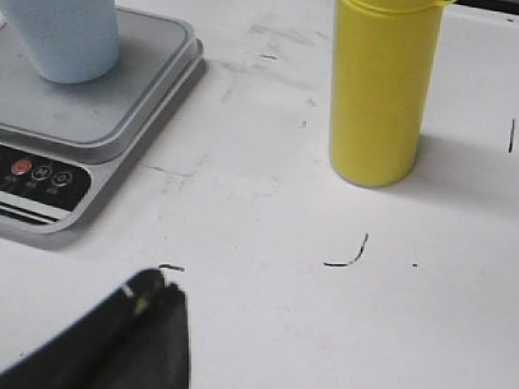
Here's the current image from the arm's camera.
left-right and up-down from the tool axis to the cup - 7.3 in to the left and 0.3 in up
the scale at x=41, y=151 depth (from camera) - 16.2 in
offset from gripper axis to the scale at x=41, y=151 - 8.1 in to the left and 3.2 in down
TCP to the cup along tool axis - 11.1 in
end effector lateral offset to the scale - 8.1 in to the left
